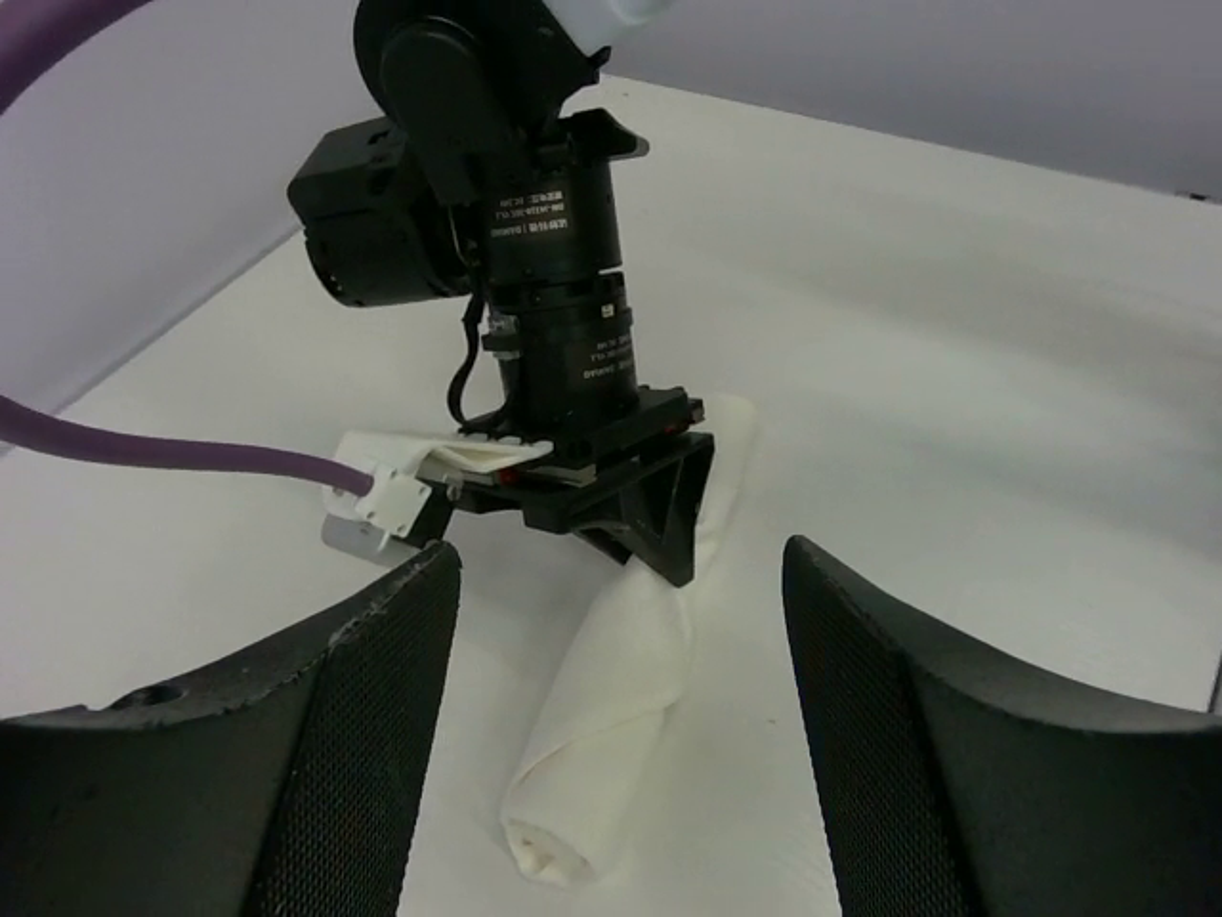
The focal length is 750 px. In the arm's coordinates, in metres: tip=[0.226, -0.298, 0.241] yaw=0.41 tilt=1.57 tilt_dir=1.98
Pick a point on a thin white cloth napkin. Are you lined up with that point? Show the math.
Thin white cloth napkin: at (625, 667)
Where the gripper would land, going straight down: (696, 836)
Error right in the image: about -0.026 m
Error up in the image: about 0.067 m
Image right, in the arm's axes = (cos(yaw), sin(yaw)) = (cos(0.41), sin(0.41)) = (0.917, 0.399)
Image up, in the arm's axes = (-sin(yaw), cos(yaw)) = (-0.399, 0.917)
Move = error right * image right + error up * image up = -0.026 * (0.917, 0.399) + 0.067 * (-0.399, 0.917) = (-0.051, 0.051) m
New position = tip + move = (0.226, -0.298) + (-0.051, 0.051) = (0.175, -0.247) m
Length of the move = sqrt((-0.051)^2 + 0.051^2) = 0.072 m
Lined up (within 0.02 m)? 0.072 >= 0.02, so no
